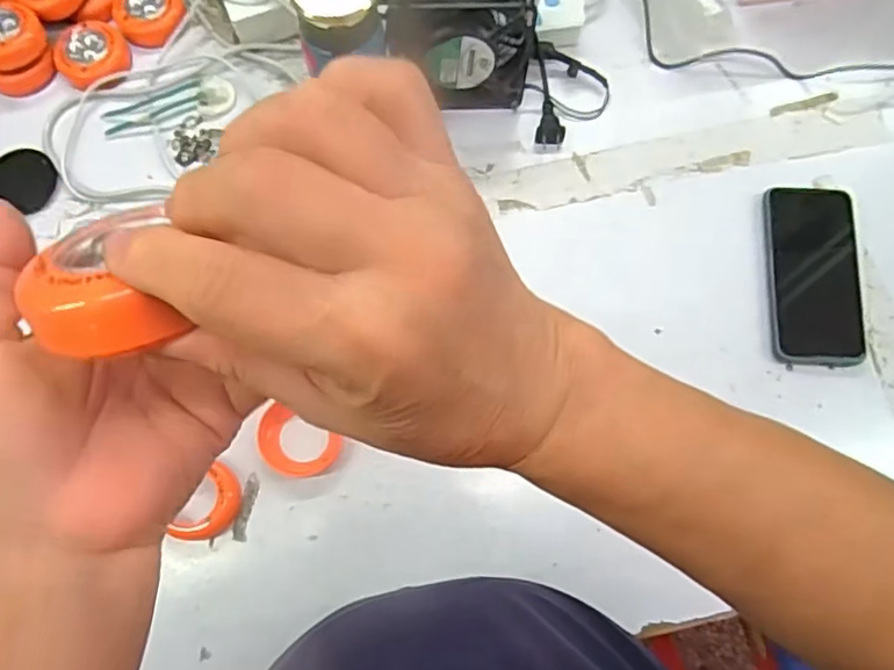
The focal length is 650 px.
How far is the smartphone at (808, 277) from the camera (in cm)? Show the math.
Edges: (809, 188), (820, 365)
Actual span across the view ≈ 15.3 cm
Apparent span = √((820 - 809)² + (365 - 188)²) = 177 px
Depth = focal length · actual span / apparent span = 650 · 15.3 / 177 = 56.2 cm
